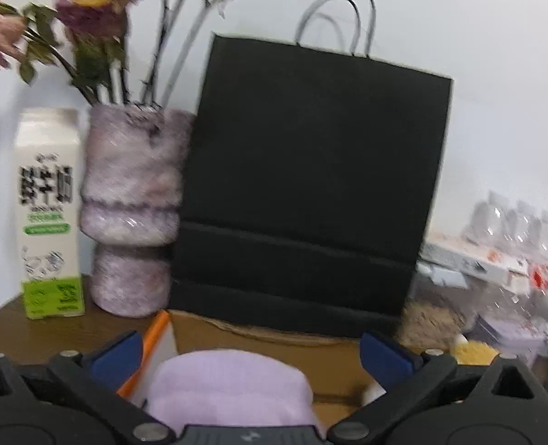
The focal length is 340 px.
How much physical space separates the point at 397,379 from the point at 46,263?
353 mm

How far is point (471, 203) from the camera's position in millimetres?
440

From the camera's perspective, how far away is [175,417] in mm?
136

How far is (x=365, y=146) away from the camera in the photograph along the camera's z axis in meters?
0.32

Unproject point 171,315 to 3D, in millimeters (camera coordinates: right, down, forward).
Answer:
(-84, 76, 265)

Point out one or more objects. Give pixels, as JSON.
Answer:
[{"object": "folded lilac cloth", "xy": [231, 393]}]

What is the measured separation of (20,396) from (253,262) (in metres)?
0.30

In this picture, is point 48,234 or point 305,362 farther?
point 48,234

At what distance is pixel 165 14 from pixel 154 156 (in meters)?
0.14

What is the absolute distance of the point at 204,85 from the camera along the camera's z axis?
12.43 inches

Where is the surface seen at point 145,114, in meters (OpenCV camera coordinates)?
(-0.122, -0.107, 0.304)

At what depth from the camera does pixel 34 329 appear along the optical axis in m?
0.29

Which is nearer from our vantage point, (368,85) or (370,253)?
(368,85)

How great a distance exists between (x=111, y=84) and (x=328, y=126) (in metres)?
0.23

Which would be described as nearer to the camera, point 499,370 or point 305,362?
point 499,370

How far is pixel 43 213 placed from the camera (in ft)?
0.96

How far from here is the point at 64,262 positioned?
320mm

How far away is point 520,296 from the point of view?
0.41 metres
